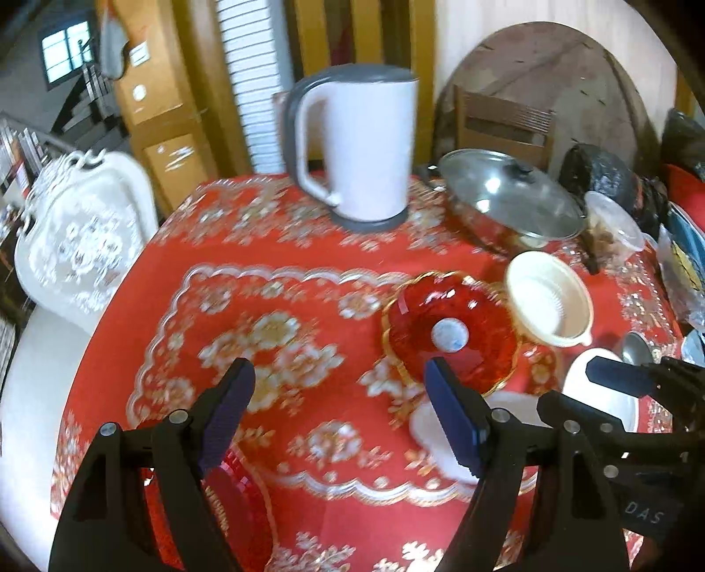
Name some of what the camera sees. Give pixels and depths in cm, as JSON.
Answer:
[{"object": "red scalloped plate", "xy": [237, 506], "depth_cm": 19.4}, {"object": "red patterned table", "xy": [308, 444], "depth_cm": 24.1}]

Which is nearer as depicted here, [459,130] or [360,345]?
[360,345]

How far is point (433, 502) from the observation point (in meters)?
0.192

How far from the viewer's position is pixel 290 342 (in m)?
0.315

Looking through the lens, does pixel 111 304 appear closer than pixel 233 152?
Yes

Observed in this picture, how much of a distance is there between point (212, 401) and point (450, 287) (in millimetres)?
297

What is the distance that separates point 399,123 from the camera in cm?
29.9

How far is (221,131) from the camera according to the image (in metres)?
0.854

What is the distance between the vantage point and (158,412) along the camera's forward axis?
260 mm

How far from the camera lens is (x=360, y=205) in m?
0.397

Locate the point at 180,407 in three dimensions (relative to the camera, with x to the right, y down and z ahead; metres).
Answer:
(-0.191, 0.143, 0.265)

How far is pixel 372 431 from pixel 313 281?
210mm

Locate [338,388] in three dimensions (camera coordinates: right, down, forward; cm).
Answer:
(-0.1, 10.6, 27.8)

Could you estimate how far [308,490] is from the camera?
8.30 inches

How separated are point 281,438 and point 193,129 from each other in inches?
40.67

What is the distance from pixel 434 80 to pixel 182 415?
3.293 feet

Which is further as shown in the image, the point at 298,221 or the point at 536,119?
the point at 536,119

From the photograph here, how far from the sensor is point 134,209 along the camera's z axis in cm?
58.9
